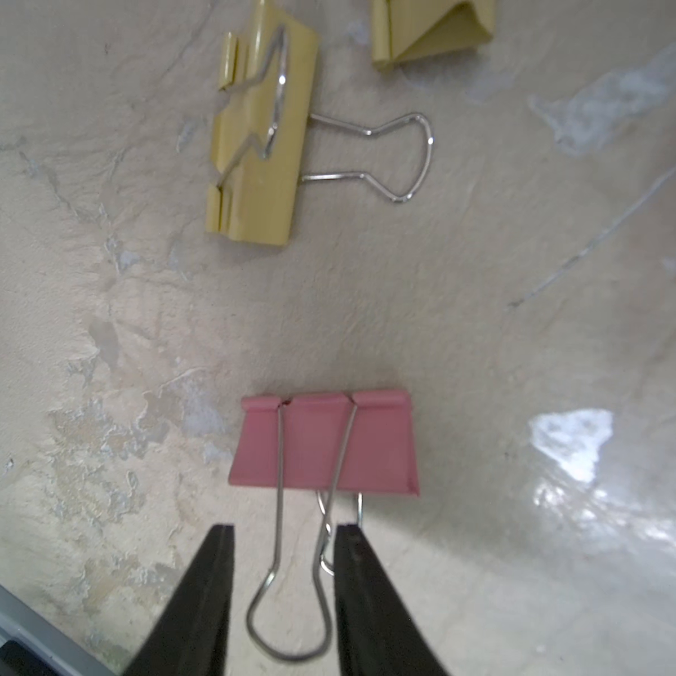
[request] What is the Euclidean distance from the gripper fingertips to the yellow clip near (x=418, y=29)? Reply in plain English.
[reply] Around 0.115 metres, I'd say.
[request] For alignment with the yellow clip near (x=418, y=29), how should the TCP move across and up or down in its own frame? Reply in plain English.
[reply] The gripper should go 0.028 metres right and 0.105 metres up.
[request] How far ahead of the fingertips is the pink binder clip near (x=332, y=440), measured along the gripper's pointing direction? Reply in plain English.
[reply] That'd be 0.017 metres.
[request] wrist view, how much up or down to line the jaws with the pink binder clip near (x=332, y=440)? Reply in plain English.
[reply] Jog 0.016 metres up.
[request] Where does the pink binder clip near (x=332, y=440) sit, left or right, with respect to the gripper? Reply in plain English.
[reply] My answer: right.
